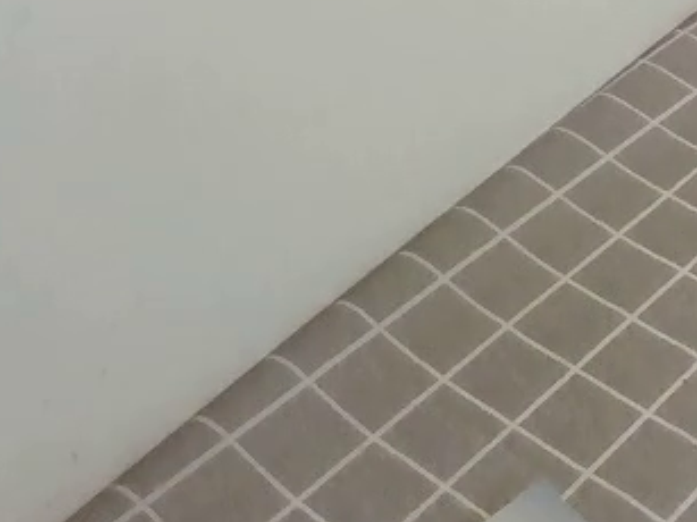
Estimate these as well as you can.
Query: Estimate how far from the lens pixel (264, 377) is.
Result: 65.8 cm
Query: Distance, pixel (536, 105) to pixel (187, 19)?
Result: 32.7 cm
Query: Please verify whether the lens is less than 20 cm from pixel (275, 150). Yes or no?
Result: no
Query: Can you tell how far pixel (536, 105) is from the camera?
Result: 75.9 cm
Query: Guess how far pixel (575, 137) is from the lens.
Result: 83.7 cm
Query: In this image, which is closer: pixel (28, 509) or pixel (187, 19)?
Result: pixel (187, 19)
Query: What distance separates pixel (570, 393) from the camera?
Result: 66.2 cm
Query: How far is pixel (28, 509) to pixel (575, 137)?
Result: 42.7 cm
